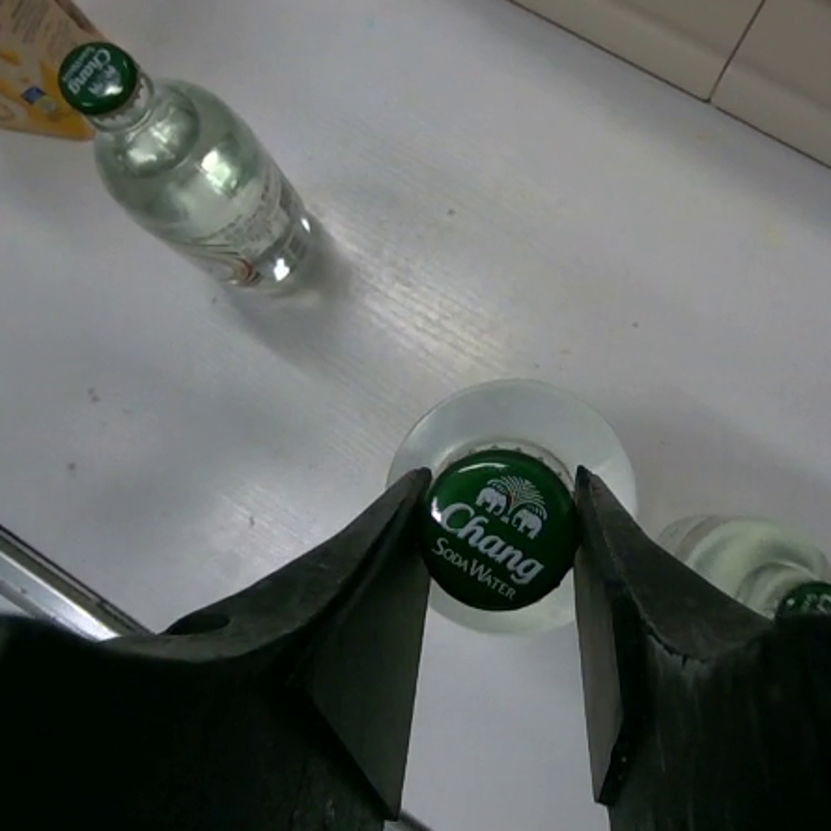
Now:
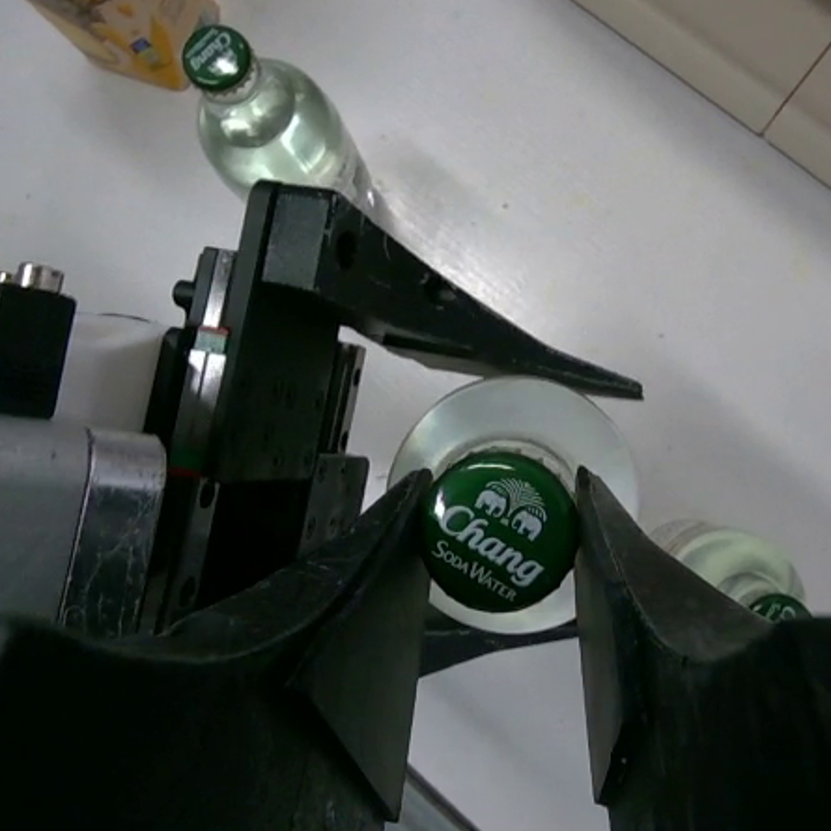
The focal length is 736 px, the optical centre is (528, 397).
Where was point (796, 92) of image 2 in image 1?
[738, 51]
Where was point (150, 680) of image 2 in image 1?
on the gripper
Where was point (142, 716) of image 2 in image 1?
on the gripper
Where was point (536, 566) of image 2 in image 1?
on the gripper
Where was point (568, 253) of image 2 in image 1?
[525, 252]
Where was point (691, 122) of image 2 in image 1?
[634, 98]
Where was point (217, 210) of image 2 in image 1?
[141, 262]
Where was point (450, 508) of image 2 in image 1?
moved
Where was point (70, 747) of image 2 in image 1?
on the gripper
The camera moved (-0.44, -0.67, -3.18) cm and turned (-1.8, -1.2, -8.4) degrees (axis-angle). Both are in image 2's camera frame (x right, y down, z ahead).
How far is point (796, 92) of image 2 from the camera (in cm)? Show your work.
In image 1: (738, 51)
Lens distortion: small
Corrected for the turn = (738, 51) rotated by (1.8, 1.2, 8.4) degrees = (809, 56)
Disparity in y = 56 - 92 = -36 px
Pixels from centre = 56 - 397 = -341 px
Depth = (focal length · move down - pixels from centre · move ahead) / disparity = (736 · (-0.67) - (-341) · (-3.18)) / (-36) = (-493.12 - 1084.38) / (-36) = -1577.5 / (-36) = 43.8 cm
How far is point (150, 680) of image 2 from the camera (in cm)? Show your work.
In image 1: it moves with the camera, so can't triangulate
Estimated depth ≈ 3.2 cm
